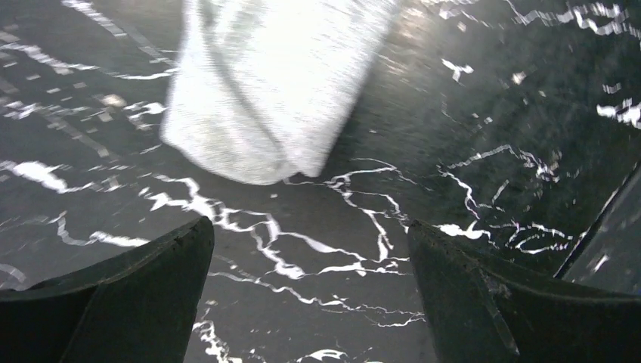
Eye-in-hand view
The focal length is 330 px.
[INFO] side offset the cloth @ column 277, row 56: 1.4 cm to the left
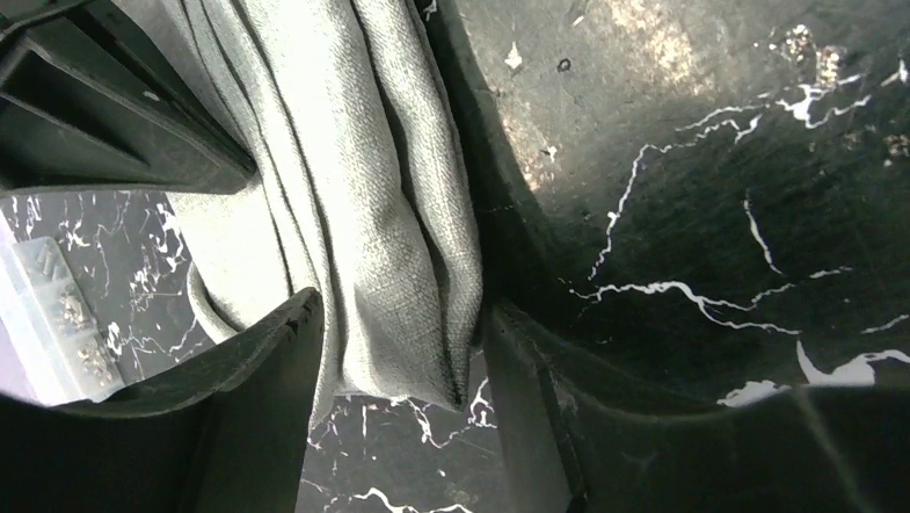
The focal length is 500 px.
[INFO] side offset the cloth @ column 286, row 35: 3.5 cm to the left
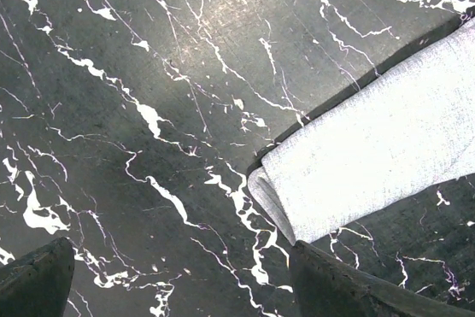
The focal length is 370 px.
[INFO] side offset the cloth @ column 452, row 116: 17.9 cm to the right
